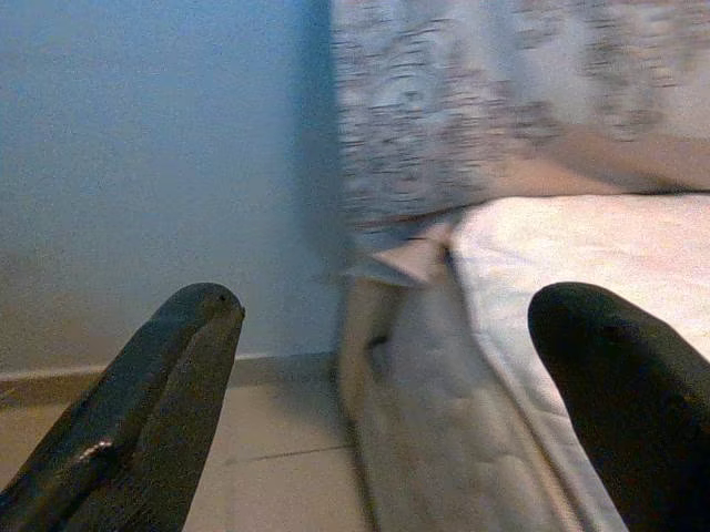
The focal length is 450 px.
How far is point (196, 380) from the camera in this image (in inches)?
2.97

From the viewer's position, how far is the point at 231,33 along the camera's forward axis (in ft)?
1.841

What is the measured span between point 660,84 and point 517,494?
46.0 cm

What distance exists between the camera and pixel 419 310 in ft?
1.815

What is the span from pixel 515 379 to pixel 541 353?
317 millimetres

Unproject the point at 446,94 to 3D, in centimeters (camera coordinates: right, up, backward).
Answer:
(9.4, 17.2, -46.3)

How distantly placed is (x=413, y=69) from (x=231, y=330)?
422 millimetres

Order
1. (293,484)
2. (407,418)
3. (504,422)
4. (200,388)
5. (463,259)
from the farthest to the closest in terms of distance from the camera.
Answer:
(293,484) → (407,418) → (463,259) → (504,422) → (200,388)

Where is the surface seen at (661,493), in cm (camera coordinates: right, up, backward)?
(4.6, -3.5, -6.7)

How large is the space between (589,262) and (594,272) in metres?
0.014

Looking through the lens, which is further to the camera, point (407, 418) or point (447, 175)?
point (407, 418)

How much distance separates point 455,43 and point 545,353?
0.432m

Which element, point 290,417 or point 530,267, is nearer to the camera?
point 530,267

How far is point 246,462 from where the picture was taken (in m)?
0.836

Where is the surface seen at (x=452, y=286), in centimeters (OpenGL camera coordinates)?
(10.6, -2.8, -49.2)

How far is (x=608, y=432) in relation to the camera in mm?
79

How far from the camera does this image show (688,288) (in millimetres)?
428

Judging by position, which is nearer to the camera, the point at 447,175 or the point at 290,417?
the point at 447,175

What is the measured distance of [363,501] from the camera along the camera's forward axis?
80.3cm

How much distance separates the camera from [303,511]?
787 mm

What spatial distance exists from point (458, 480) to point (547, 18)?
1.589ft

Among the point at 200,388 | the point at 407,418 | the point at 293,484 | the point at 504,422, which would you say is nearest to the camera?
the point at 200,388

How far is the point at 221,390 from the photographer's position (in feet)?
0.302
